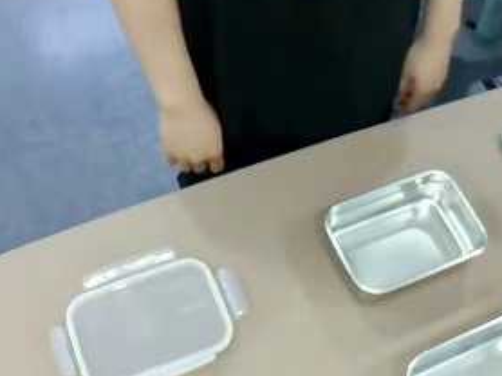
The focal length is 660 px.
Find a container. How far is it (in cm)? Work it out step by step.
Location: (410, 228)
Edges: (387, 187), (424, 277)
Apparent size = sqrt((424 - 387)^2 + (277 - 187)^2) = 97 px
Real size: about 12.4 cm
Depth = focal length * real size / apparent size = 660 * 12.4 / 97 = 84.4 cm
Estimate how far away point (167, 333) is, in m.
0.770
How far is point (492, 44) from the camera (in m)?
1.619
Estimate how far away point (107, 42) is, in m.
2.140
